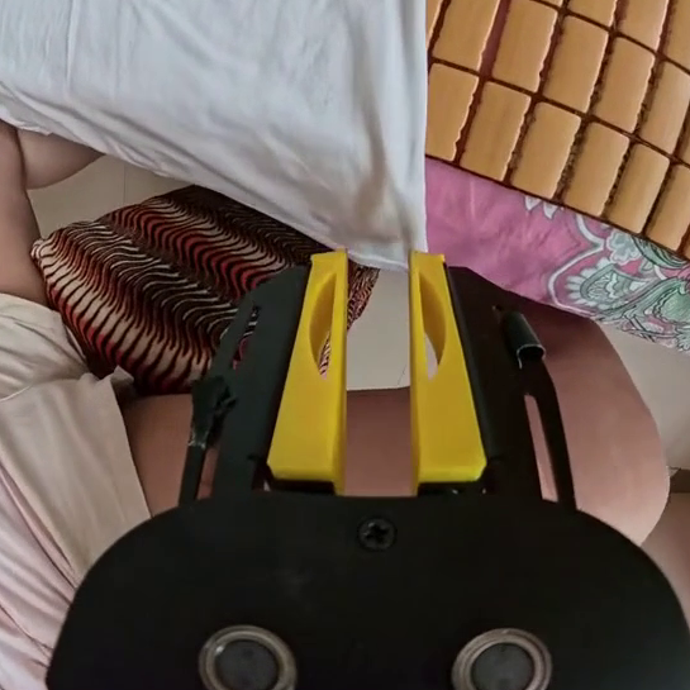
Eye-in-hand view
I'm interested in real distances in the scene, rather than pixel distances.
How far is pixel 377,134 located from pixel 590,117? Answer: 9.1 cm
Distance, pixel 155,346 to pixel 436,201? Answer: 24.3 cm
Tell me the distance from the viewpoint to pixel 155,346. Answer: 27.2 cm
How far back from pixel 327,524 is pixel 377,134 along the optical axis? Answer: 7.5 cm
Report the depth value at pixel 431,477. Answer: 6.5 cm
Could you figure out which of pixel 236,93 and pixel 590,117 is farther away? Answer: pixel 236,93
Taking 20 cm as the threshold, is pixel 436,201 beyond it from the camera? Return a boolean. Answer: false
